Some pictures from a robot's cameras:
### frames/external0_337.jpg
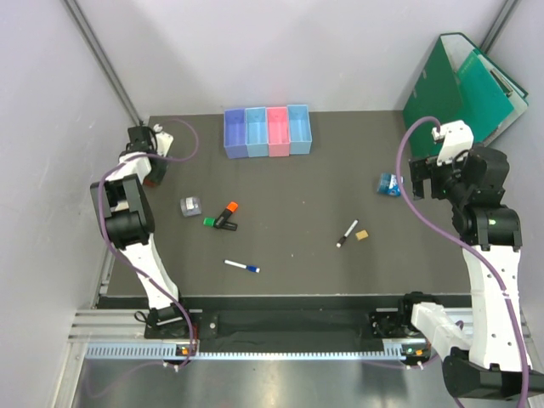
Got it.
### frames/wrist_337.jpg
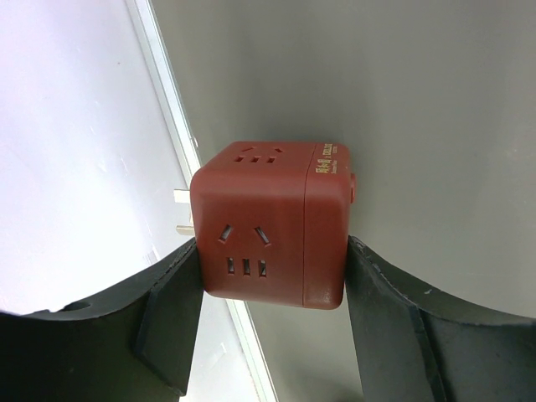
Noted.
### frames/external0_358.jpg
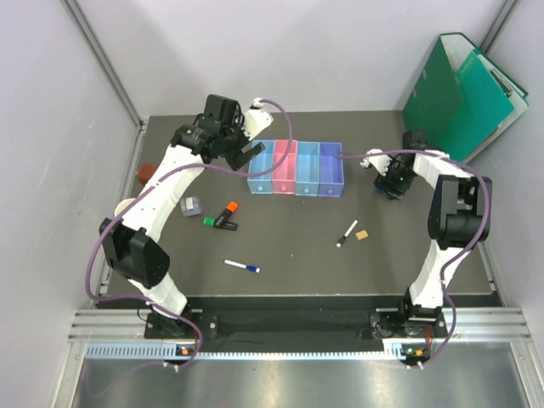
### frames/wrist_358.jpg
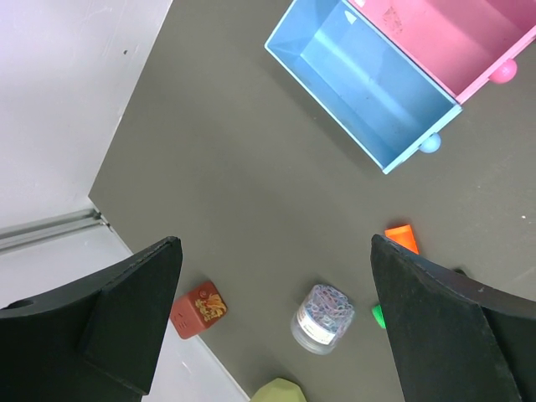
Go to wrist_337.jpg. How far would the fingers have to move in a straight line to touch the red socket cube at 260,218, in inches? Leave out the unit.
1.5

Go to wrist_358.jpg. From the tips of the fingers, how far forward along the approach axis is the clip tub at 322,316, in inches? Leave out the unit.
2.1

